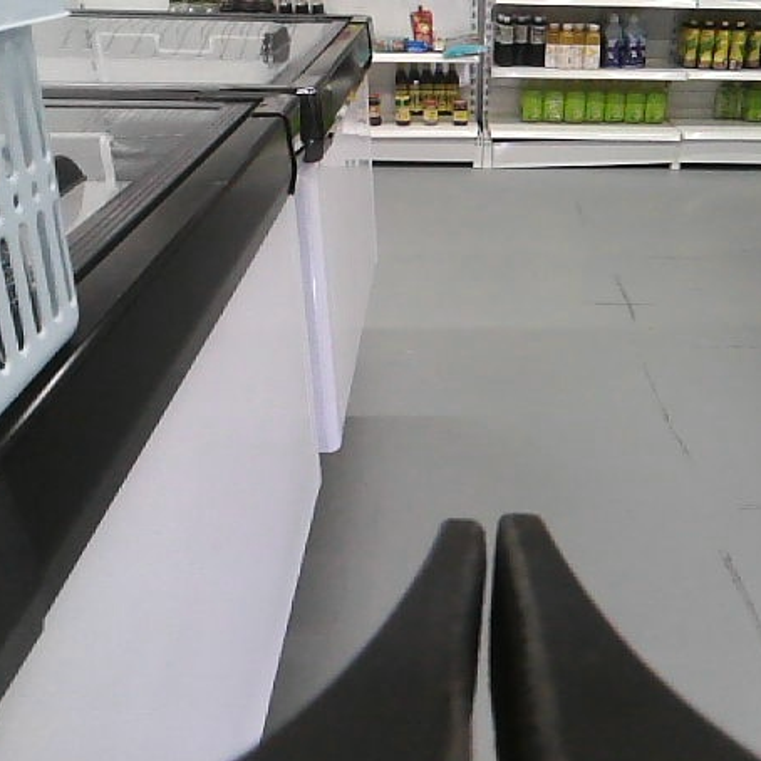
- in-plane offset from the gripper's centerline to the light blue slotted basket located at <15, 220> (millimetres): 183 to the left, then 5 up
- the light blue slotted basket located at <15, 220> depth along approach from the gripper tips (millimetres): 226
